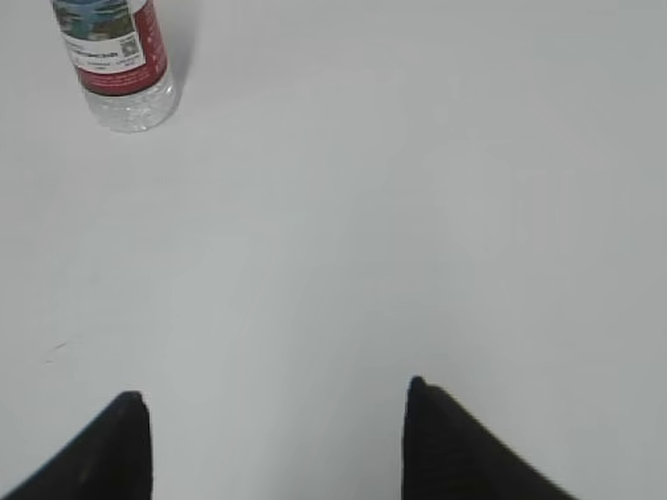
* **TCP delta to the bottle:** 94 mm left, 51 mm up, 339 mm forward
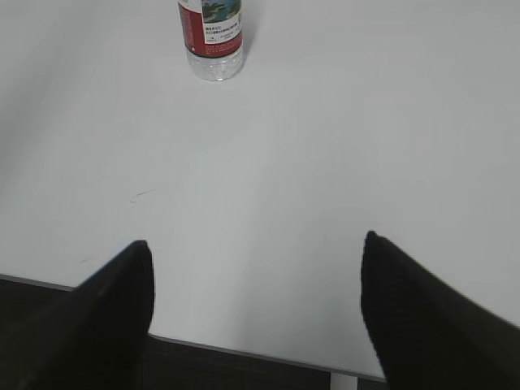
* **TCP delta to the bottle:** 39 mm left, 52 mm up, 327 mm forward
